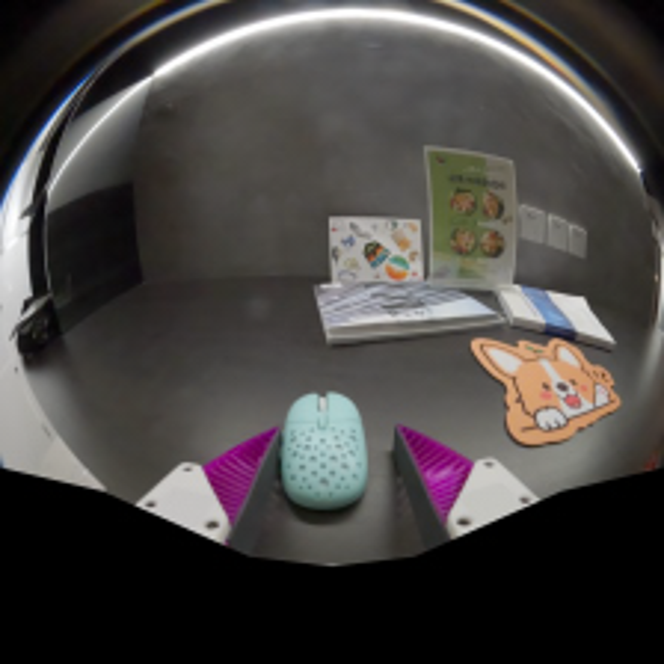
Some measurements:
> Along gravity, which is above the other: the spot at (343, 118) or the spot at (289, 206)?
spot at (343, 118)
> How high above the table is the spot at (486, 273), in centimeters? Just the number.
5.1
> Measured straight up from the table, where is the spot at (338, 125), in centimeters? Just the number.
38.8
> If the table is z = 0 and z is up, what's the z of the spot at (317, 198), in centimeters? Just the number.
19.7
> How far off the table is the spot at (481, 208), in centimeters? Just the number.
19.4
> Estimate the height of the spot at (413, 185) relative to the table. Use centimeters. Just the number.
23.2
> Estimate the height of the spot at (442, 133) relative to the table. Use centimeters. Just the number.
38.2
